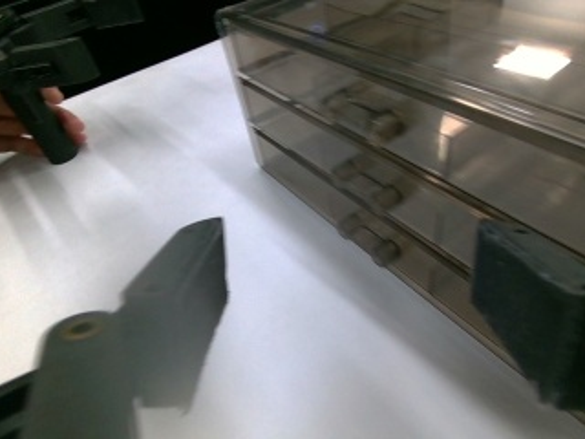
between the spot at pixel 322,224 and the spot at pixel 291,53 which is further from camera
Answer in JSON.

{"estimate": "spot at pixel 322,224"}

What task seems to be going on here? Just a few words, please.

Possibly reaching for a drawer

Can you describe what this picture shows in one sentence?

A dark robot gripper is open in front of a translucent, smoky-coloured set of drawers on a white table, with part of a hand and another dark device at the upper left.

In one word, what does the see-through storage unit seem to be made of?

Plastic

